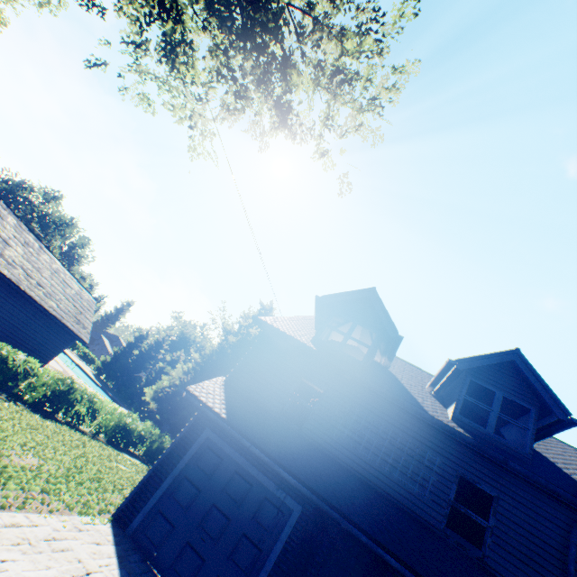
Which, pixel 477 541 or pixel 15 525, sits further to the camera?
pixel 477 541

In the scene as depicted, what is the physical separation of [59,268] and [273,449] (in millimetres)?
17159

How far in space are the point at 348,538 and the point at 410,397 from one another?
14.0 feet

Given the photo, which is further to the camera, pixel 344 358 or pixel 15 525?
pixel 344 358

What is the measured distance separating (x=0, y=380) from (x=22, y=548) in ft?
34.4

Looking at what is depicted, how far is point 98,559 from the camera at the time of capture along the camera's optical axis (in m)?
5.70

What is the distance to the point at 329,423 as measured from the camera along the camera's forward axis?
873 cm

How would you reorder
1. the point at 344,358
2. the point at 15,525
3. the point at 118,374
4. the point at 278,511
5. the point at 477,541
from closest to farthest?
the point at 15,525 < the point at 278,511 < the point at 344,358 < the point at 477,541 < the point at 118,374

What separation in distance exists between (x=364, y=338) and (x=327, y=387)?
4.25 m

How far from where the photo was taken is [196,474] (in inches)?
321

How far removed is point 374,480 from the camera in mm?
7762

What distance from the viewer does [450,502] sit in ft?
24.3

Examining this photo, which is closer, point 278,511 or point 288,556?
point 288,556

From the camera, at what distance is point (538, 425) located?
29.4ft

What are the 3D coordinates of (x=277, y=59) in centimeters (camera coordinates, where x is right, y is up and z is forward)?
(-31, 630, 795)

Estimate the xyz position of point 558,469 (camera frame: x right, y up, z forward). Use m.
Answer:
(8.04, -5.38, 8.59)

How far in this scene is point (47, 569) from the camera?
4.55 m

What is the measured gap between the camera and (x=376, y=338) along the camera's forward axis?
35.1 ft

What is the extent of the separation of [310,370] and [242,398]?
2.45 meters

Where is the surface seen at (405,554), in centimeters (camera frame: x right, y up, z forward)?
(242, -553, 599)

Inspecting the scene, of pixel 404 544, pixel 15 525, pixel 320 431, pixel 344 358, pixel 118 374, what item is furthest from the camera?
pixel 118 374

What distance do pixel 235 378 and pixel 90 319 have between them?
47.1ft

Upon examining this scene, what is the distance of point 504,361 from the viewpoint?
932cm
